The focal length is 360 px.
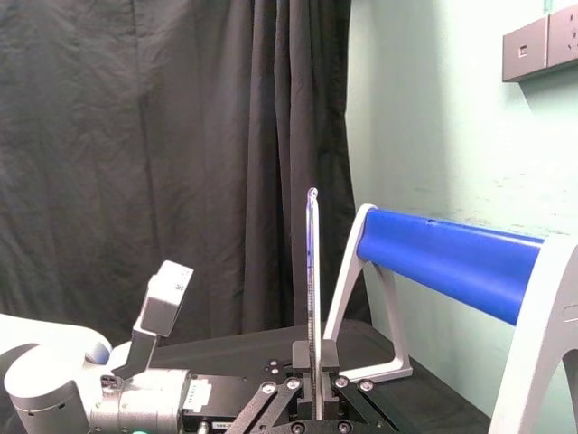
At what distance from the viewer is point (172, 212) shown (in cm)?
117.3

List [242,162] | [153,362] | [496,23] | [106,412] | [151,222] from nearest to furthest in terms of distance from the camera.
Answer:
[106,412] → [153,362] → [496,23] → [242,162] → [151,222]

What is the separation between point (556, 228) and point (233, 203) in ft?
2.68

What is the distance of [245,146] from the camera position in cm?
107.8

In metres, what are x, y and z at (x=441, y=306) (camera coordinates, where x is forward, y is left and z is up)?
(0.926, -0.389, -0.220)

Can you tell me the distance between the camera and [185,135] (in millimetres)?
1140

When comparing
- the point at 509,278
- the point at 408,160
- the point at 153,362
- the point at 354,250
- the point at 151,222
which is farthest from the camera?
the point at 151,222

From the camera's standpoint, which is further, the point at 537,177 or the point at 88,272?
the point at 88,272

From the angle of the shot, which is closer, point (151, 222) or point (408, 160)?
point (408, 160)

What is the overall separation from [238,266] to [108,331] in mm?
549

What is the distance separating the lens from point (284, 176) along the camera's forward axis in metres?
0.99

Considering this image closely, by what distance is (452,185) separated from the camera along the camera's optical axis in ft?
2.79

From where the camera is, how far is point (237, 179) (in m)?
1.10

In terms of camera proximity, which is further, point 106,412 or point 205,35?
point 205,35

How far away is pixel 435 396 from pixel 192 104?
1.02 meters

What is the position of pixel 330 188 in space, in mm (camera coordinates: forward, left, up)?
(1015, -107, 97)

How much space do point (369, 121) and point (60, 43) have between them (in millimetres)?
1034

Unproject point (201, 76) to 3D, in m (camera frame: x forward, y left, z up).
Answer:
(1.118, 0.287, 0.462)

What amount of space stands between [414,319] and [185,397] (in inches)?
33.86

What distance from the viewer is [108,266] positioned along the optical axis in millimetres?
1211

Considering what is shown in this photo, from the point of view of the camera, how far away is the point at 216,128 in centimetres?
112.2

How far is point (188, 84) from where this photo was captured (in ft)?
3.69

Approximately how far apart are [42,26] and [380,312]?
56.37 inches
